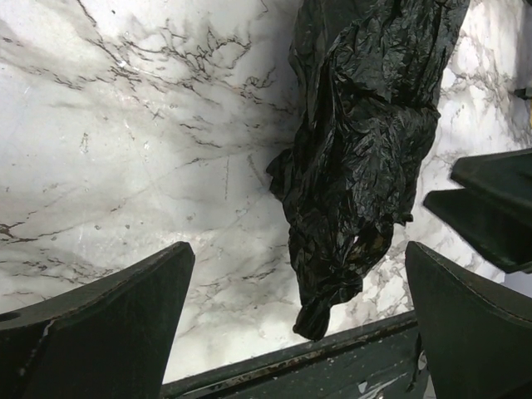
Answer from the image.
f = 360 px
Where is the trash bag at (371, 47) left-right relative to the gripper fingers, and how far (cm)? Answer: 4.2 right
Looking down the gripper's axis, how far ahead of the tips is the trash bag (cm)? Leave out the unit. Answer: 12.6
